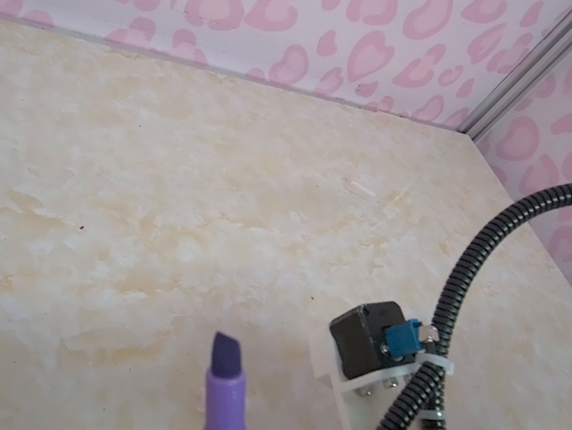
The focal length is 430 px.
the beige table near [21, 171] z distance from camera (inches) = 13
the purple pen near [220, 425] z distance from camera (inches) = 3
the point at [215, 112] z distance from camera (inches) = 20
